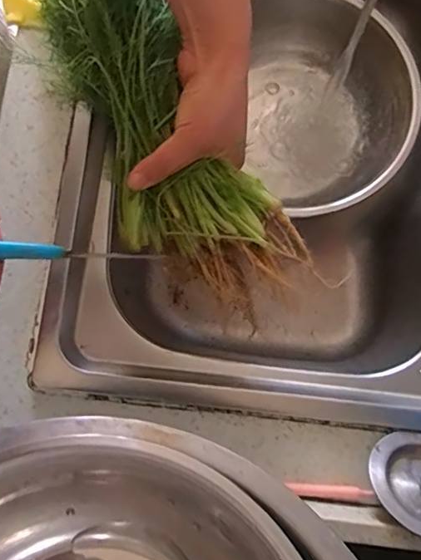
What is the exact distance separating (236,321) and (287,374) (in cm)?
16.7

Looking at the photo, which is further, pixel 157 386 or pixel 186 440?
pixel 157 386

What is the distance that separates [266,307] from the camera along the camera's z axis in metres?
0.600

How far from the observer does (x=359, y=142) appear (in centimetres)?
56.6

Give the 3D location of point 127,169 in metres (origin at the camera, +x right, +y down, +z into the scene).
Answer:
(-0.063, -0.085, 0.386)

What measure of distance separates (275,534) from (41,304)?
0.261m

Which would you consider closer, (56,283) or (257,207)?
(257,207)

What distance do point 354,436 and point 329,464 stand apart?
30 millimetres

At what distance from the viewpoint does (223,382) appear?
1.376 ft

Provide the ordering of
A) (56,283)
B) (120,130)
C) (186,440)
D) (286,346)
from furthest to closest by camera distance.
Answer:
(286,346) > (56,283) > (120,130) > (186,440)

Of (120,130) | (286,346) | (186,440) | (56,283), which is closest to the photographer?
(186,440)

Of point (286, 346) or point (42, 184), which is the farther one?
point (286, 346)

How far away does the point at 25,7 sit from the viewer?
45.7 cm

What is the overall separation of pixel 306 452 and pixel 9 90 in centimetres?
41.0

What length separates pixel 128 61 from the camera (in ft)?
1.213

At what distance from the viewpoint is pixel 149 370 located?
0.426 metres

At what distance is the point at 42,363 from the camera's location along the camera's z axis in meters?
0.417

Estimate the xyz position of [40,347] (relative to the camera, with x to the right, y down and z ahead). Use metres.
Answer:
(-0.140, 0.056, 0.418)

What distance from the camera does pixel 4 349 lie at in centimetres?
42.3

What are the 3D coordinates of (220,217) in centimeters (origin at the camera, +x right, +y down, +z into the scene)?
(0.8, -4.6, 37.1)

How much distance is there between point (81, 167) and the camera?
0.444 metres

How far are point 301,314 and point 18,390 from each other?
0.324 m

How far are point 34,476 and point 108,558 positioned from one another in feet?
0.296
